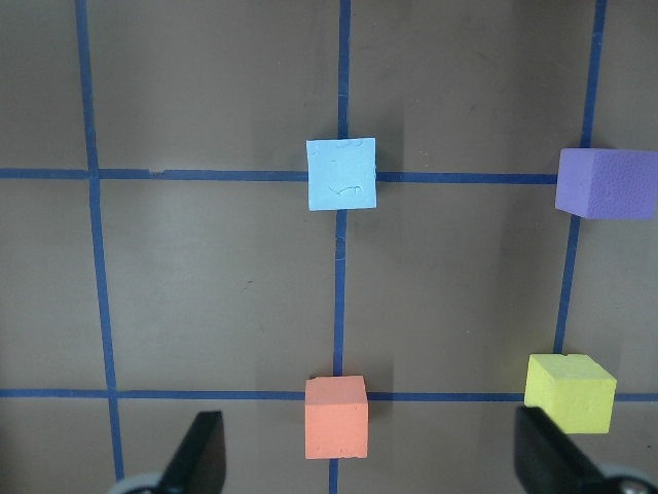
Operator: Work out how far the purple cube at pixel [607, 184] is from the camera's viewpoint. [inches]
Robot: Its depth is about 16.3 inches.
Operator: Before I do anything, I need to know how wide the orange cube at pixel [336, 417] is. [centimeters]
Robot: 6.2 centimeters or so.
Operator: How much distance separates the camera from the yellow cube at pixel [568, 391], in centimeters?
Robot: It's about 46.2 centimeters away.
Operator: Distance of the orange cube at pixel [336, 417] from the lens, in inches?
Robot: Looks like 18.4 inches.
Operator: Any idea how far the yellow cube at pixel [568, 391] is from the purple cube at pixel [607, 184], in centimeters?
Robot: Looks like 20.0 centimeters.
